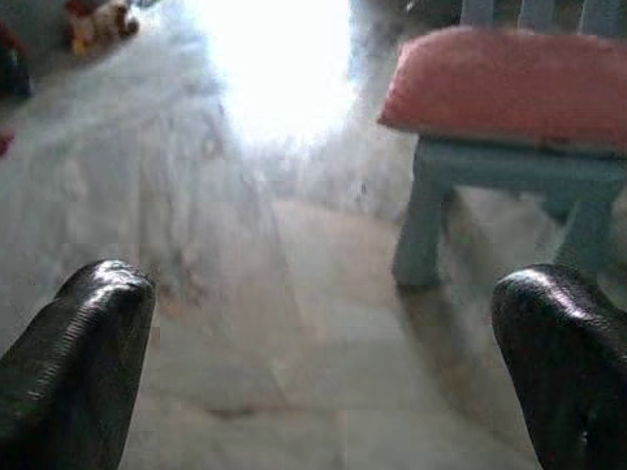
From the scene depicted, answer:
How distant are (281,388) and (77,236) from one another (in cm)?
60.1

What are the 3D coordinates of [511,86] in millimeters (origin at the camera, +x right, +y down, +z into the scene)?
(273, -203, 758)

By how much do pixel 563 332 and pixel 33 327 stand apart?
7.8 centimetres

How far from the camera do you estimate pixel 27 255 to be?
3.687 feet

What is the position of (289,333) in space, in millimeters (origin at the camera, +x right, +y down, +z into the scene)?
(-41, 173, 921)

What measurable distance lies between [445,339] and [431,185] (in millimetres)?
261

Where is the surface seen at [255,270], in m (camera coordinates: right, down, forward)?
(-0.111, 0.069, 1.026)

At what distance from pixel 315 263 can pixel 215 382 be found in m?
0.293

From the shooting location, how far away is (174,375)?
0.891m

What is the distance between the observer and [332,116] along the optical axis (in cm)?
136.7

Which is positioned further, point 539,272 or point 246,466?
point 246,466

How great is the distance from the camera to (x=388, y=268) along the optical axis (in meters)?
0.999

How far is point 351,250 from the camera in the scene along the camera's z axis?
1.039 m

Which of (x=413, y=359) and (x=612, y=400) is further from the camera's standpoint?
(x=413, y=359)

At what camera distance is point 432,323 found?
2.989 feet

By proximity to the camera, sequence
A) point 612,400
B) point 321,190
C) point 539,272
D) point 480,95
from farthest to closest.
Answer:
point 321,190
point 480,95
point 539,272
point 612,400

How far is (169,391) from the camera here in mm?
876

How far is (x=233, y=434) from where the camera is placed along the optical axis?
2.709ft

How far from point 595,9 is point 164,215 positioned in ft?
2.845

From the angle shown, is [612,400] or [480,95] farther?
[480,95]

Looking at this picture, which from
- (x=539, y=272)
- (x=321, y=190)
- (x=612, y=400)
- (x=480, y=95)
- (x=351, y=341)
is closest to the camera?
(x=612, y=400)

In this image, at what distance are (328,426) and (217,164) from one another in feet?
2.279

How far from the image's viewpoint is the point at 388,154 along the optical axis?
124.0 centimetres
